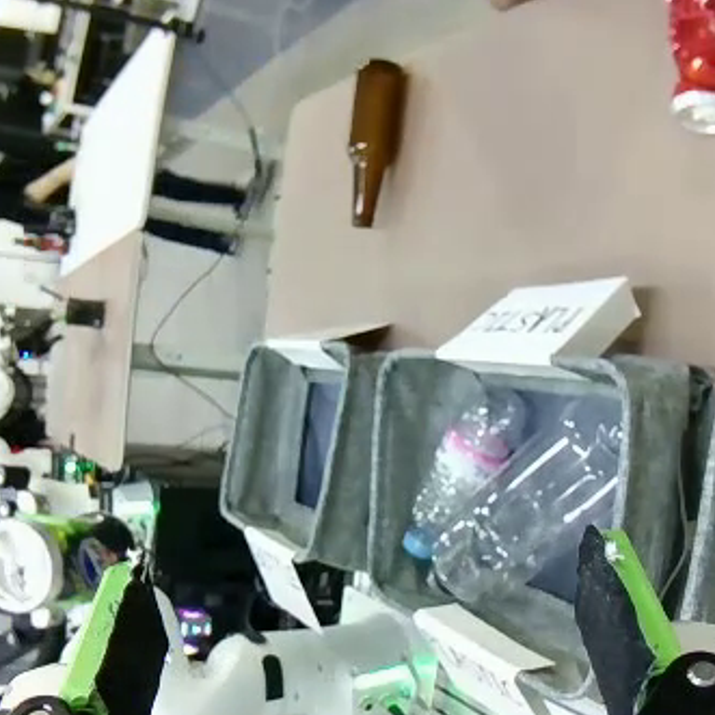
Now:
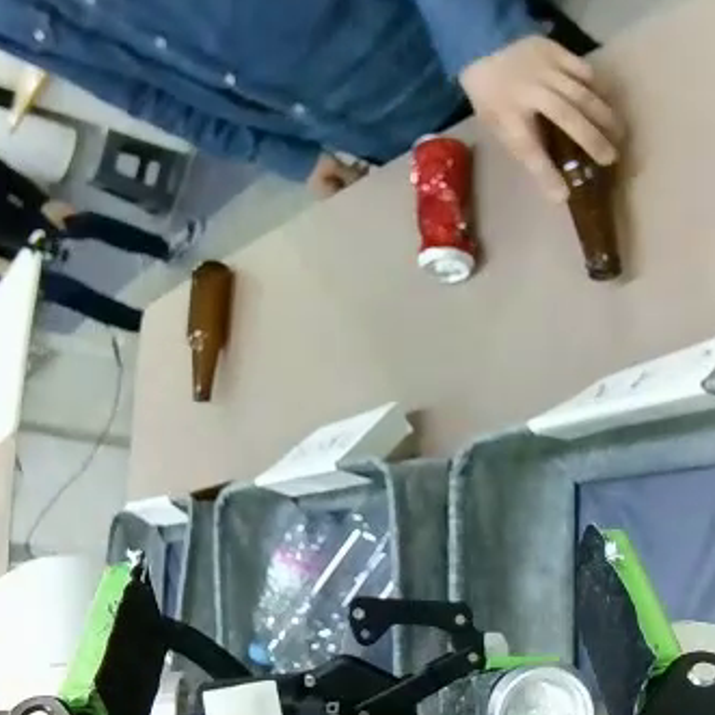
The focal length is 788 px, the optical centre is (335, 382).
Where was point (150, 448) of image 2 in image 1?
[295, 270]
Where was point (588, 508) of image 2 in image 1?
out of view
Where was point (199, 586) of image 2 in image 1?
[351, 455]
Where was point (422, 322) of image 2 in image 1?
[659, 177]
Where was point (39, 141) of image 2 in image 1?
out of view
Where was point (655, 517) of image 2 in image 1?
out of view
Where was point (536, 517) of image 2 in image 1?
out of view
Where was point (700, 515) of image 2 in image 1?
out of view
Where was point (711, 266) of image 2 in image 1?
out of view
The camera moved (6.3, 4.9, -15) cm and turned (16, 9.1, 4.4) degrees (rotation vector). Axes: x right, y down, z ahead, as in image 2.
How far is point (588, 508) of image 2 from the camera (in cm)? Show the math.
Same point in image 1: out of view, so can't triangulate
Estimated depth ≈ 55.1 cm
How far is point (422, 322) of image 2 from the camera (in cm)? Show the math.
Same point in image 1: (659, 177)
Lens distortion: too large to triangulate
Estimated depth ≈ 74.9 cm
